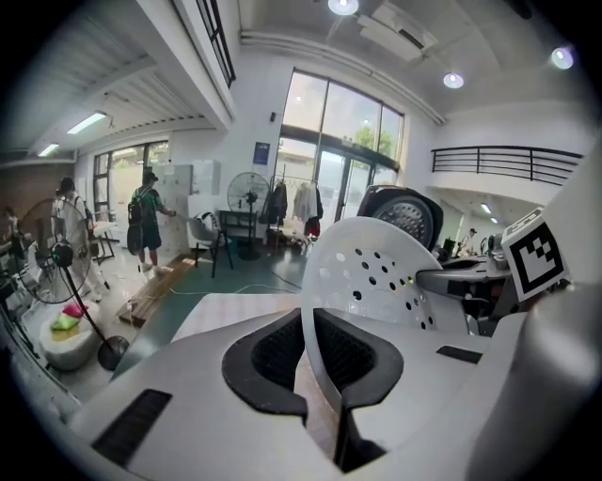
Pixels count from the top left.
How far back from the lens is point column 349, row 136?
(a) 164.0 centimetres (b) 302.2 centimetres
b
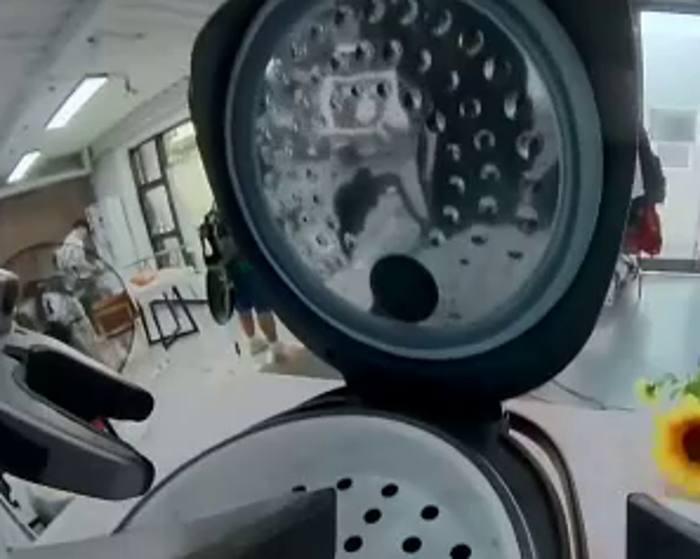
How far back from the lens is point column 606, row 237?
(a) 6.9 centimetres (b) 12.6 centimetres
b
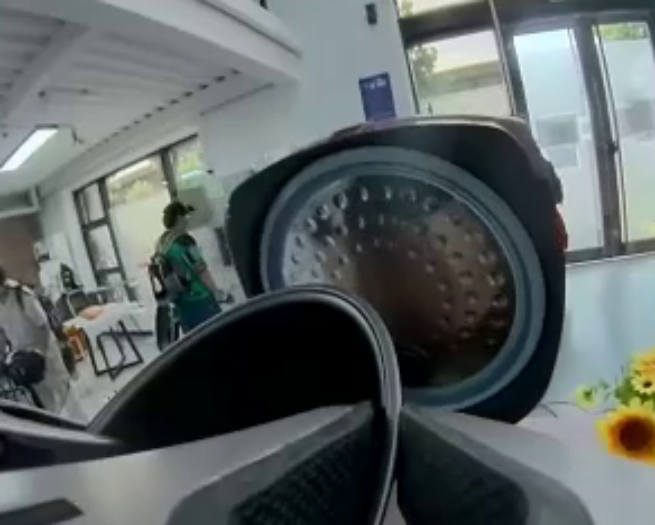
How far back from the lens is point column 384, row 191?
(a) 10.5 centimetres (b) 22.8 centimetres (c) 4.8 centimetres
b
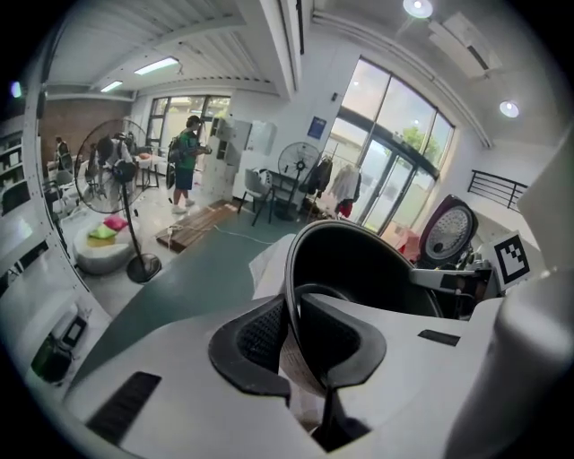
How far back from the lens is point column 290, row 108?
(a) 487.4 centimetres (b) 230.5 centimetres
b
